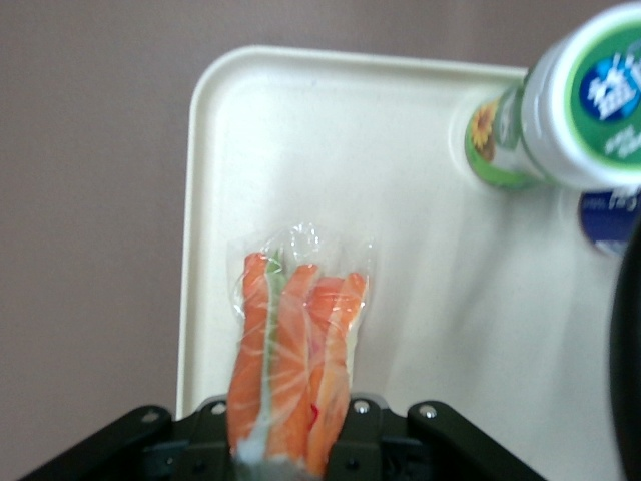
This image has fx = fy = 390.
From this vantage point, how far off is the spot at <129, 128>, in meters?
0.203 meters.

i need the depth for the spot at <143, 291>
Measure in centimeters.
21.3 centimeters.

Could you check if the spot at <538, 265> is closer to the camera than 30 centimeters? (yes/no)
Yes.

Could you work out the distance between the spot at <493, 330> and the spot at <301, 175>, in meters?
0.132 meters.

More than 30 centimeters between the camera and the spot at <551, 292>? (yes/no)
No.

